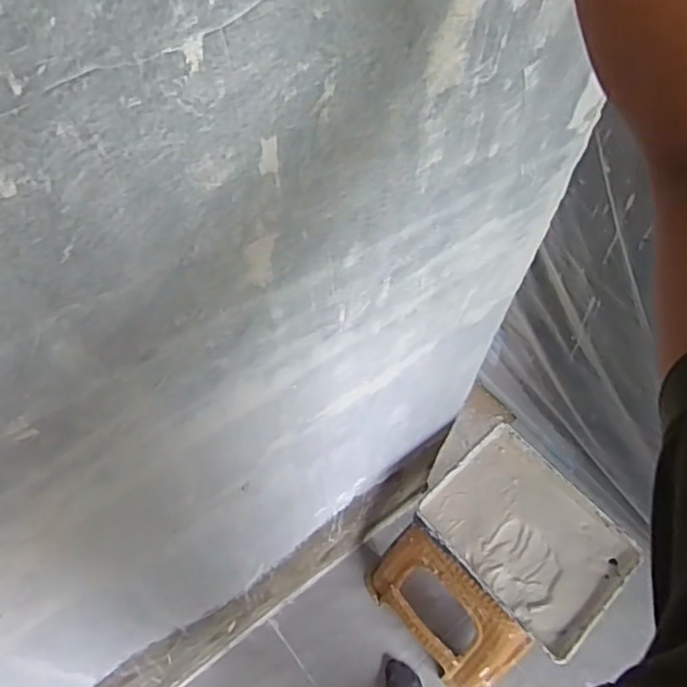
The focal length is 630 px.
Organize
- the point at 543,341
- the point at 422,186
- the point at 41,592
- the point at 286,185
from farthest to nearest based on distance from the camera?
the point at 543,341
the point at 41,592
the point at 422,186
the point at 286,185

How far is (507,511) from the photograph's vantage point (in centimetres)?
118.2

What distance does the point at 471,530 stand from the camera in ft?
3.796

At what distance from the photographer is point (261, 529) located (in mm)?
984

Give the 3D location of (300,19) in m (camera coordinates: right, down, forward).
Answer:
(-0.026, -0.191, 0.370)

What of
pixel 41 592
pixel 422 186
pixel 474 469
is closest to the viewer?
pixel 422 186

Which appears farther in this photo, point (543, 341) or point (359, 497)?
point (543, 341)

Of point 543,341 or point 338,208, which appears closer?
point 338,208

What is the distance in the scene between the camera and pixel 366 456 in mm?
1084

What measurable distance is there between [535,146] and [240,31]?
1.361 feet

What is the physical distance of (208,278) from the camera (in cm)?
48.0

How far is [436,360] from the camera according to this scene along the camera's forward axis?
947mm

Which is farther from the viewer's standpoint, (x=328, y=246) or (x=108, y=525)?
(x=108, y=525)

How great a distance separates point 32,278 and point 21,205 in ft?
0.172

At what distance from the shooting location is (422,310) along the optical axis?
0.772 metres

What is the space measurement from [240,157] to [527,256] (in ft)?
1.822

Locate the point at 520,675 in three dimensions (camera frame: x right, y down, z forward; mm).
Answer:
(402, 756, 1430)

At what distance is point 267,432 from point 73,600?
0.942 ft

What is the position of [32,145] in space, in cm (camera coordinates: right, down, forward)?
(-15.7, -10.0, 31.7)

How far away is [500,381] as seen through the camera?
1714 millimetres

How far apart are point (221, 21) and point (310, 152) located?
0.128 m

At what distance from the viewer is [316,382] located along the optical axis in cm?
72.2

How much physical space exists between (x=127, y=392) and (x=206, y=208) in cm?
17.3
